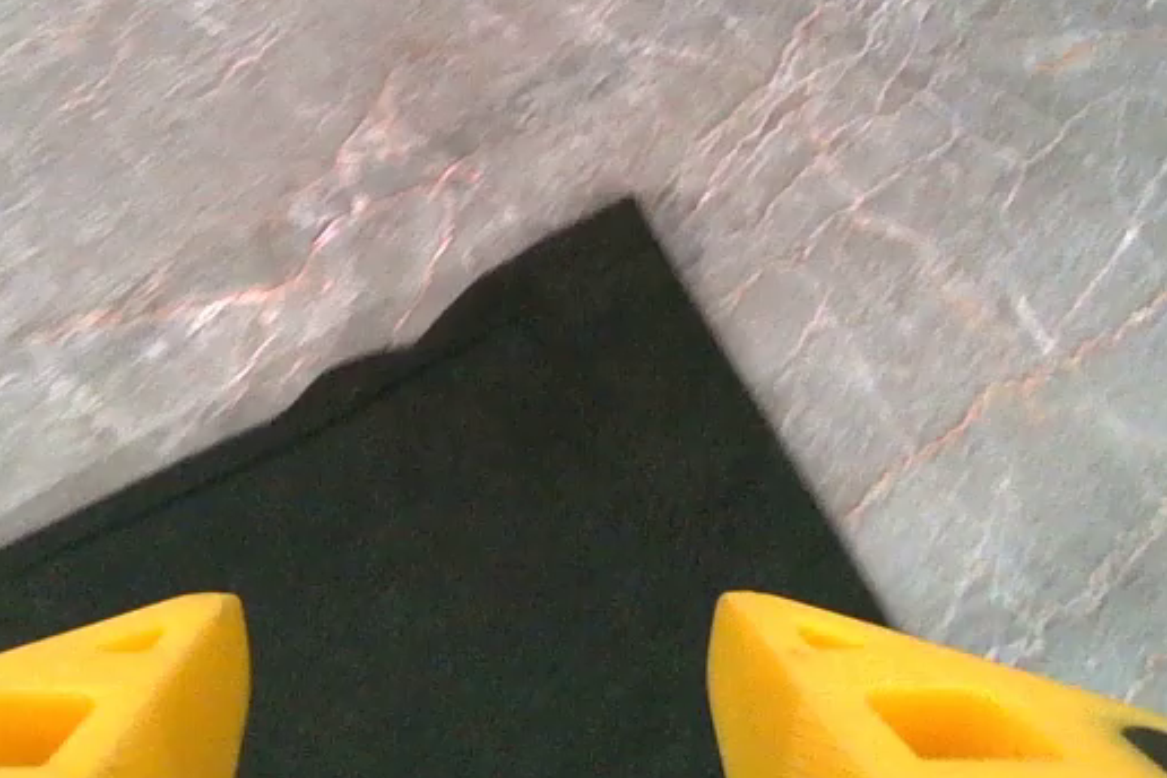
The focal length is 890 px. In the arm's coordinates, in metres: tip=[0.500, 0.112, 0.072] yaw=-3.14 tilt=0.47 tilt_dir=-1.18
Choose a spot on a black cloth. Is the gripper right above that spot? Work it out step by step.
Black cloth: pixel (478, 546)
Going straight down, the gripper lands at: (536, 513)
Offset right in the picture: about -0.010 m
Offset up in the picture: about -0.006 m
Picture right, in the arm's axes = (cos(yaw), sin(yaw)) = (cos(-3.14), sin(-3.14)) = (-1.000, -0.002)
Picture up, in the arm's axes = (-sin(yaw), cos(yaw)) = (0.002, -1.000)
Move = offset right * picture right + offset up * picture up = -0.010 * (-1.000, -0.002) + (-0.006) * (0.002, -1.000) = (0.010, 0.006) m
Target = tip + move = (0.500, 0.112) + (0.010, 0.006) = (0.510, 0.118) m
Distance to move = sqrt(0.010^2 + 0.006^2) = 0.012 m
Lined up (within 0.02 m)? 0.012 < 0.02, so yes
